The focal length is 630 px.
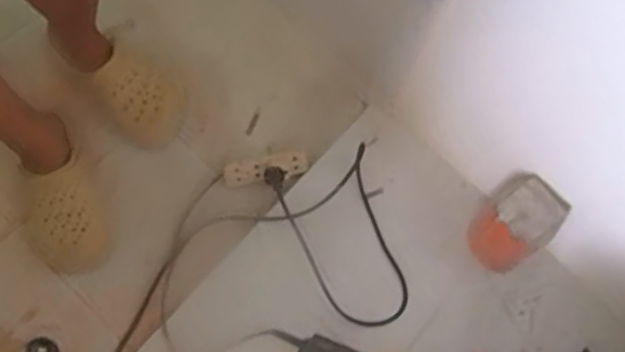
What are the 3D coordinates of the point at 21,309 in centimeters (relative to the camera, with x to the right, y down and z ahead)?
(-48.2, 22.1, 104.8)

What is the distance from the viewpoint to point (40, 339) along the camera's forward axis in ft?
3.347

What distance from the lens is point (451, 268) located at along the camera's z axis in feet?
3.598

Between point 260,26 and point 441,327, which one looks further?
point 260,26

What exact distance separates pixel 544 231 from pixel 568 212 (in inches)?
2.12

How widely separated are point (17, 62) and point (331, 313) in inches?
31.87

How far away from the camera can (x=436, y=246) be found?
1.110 meters

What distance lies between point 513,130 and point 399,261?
0.960 ft

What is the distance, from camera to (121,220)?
1109 millimetres

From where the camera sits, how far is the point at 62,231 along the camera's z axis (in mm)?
1032

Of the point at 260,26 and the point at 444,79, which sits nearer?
the point at 444,79

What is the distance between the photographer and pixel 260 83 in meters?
1.210

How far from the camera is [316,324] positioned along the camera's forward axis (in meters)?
1.042

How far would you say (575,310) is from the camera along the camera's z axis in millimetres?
1081

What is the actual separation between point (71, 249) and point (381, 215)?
52.3 centimetres

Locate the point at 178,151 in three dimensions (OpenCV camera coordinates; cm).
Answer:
(-24.7, -4.5, 116.9)

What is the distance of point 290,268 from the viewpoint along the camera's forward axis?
1.089m

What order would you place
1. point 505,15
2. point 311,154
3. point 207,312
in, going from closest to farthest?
point 505,15 < point 207,312 < point 311,154

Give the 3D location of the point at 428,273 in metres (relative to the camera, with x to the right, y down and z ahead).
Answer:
(0.200, 0.168, 1.088)

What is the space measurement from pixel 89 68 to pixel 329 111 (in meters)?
0.434

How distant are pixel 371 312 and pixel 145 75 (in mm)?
573

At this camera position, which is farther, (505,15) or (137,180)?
(137,180)

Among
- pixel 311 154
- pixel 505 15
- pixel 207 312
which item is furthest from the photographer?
pixel 311 154
